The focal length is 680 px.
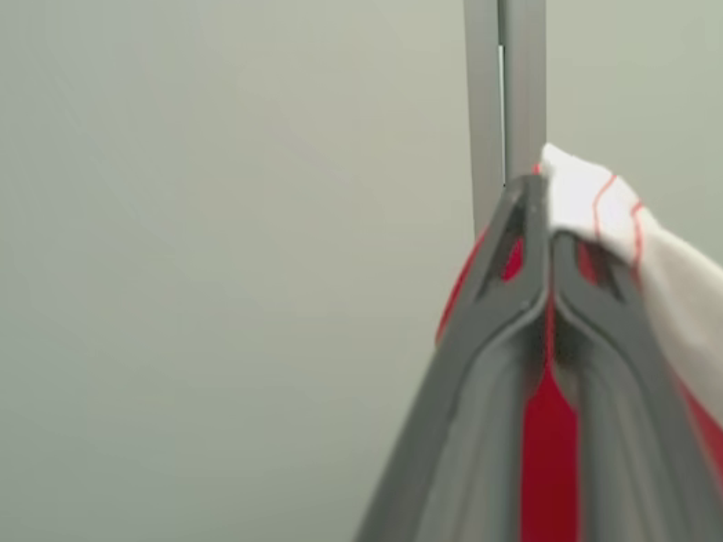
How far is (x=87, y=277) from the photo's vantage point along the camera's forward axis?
0.529 m

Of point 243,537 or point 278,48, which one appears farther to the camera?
point 243,537

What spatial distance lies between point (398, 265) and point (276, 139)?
142 mm

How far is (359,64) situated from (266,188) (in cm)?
11.5

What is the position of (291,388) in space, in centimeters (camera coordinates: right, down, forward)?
(-5.2, 9.3, 59.4)

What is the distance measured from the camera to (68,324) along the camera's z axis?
54.0 centimetres

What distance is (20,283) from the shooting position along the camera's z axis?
0.522 meters

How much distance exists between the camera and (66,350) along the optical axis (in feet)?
1.794

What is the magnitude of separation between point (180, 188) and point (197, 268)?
0.204 ft

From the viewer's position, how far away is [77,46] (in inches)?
18.42

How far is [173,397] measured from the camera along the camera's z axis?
0.577 metres

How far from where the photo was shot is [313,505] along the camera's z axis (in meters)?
0.638

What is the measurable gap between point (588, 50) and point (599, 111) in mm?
56

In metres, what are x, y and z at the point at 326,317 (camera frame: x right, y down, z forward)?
(-0.026, 0.036, 0.577)

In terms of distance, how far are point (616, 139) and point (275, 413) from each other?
0.373 metres

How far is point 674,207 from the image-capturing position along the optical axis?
61.1 centimetres

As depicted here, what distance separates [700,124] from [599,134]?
11.0cm

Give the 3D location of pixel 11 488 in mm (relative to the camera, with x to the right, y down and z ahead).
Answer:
(-246, 154, 579)

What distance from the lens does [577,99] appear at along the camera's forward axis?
559 millimetres
